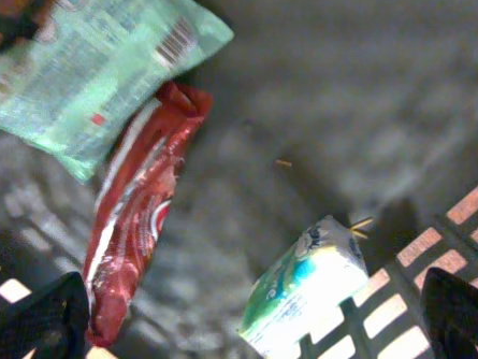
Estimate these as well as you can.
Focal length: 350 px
The horizontal offset in the image from the tool tip to the pale green packet seen at (128,34) is 61 mm to the left.
For the fingers to point right at the pale green packet seen at (128,34), the wrist-cam view says move up.
The axial distance from the jaws to the pale green packet seen at (128,34) is 107 mm.
